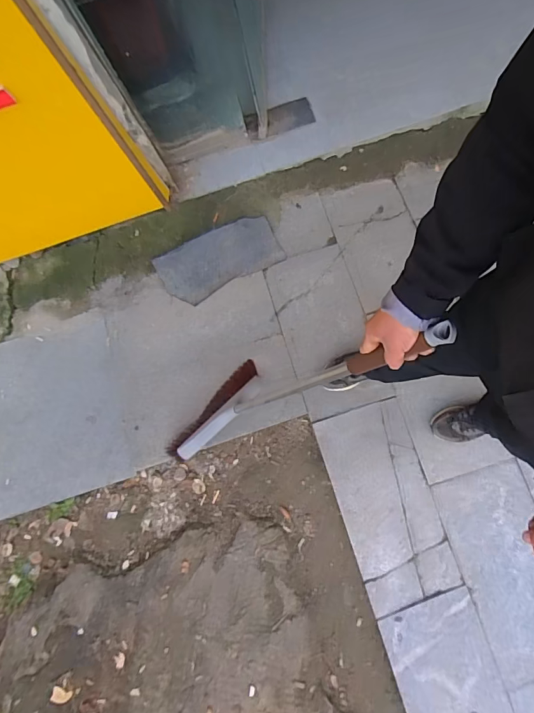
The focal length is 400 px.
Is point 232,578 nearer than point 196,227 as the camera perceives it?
Yes

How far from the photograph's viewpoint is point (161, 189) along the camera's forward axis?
1.452m

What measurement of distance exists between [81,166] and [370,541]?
1.491 m

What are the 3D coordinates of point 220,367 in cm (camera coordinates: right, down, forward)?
(-15.6, 3.0, 143.7)

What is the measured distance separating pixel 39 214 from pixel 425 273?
137.5 centimetres

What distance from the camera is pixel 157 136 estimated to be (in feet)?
4.806

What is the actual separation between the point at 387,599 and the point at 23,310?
1569 millimetres

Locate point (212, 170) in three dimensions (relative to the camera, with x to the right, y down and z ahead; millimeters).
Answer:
(-212, -752, 1560)

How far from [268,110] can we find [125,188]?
0.657m

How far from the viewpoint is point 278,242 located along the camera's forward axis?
150.3 centimetres

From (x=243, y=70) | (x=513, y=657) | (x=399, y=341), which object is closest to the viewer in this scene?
(x=399, y=341)

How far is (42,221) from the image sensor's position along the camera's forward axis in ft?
4.646

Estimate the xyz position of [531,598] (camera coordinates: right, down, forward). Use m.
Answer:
(0.835, 0.753, 1.242)

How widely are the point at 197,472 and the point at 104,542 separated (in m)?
0.351

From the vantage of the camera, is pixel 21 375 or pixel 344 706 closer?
pixel 344 706

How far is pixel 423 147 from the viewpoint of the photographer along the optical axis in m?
1.461

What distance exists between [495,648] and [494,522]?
35.9cm

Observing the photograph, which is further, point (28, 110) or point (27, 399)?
point (27, 399)

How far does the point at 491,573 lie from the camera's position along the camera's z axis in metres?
1.263

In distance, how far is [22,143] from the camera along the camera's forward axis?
1.097m

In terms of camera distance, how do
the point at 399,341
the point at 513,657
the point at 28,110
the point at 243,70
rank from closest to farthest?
the point at 399,341 < the point at 28,110 < the point at 513,657 < the point at 243,70

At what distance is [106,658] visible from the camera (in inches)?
51.23

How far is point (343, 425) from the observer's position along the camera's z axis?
136.0 cm
